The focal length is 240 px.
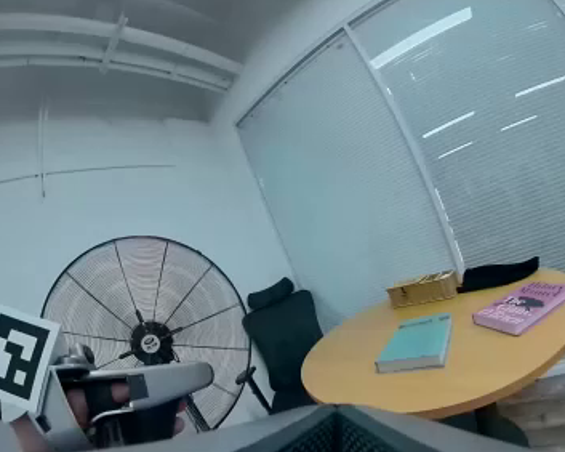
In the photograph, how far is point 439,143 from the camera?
1.044 meters

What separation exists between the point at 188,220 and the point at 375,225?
118.4 centimetres

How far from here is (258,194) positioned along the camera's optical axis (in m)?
1.824

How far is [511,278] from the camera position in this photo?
587 millimetres

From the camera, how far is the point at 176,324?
0.840m

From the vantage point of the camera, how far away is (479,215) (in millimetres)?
932

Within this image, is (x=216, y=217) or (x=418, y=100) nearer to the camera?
(x=418, y=100)

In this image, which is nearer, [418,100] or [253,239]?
[418,100]

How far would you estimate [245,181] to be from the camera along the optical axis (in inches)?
74.12

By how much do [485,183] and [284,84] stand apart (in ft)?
4.560

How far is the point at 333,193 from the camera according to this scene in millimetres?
1450

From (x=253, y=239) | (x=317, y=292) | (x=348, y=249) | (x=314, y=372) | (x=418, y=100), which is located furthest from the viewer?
(x=253, y=239)

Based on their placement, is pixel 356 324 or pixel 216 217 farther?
pixel 216 217

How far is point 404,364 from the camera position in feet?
1.430

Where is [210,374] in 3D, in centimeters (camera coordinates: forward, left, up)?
(18.2, 6.6, -12.0)

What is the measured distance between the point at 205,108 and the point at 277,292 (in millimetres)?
1694

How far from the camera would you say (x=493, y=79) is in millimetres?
837

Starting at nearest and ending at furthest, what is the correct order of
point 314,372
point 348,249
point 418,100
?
point 314,372 → point 418,100 → point 348,249

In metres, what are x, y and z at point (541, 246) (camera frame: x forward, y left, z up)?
(0.722, -1.166, -0.019)

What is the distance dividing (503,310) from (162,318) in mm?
1069

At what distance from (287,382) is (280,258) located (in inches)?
32.74

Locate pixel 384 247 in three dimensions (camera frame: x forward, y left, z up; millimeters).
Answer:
(1265, -564, -107)

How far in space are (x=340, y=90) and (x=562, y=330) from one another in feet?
4.980
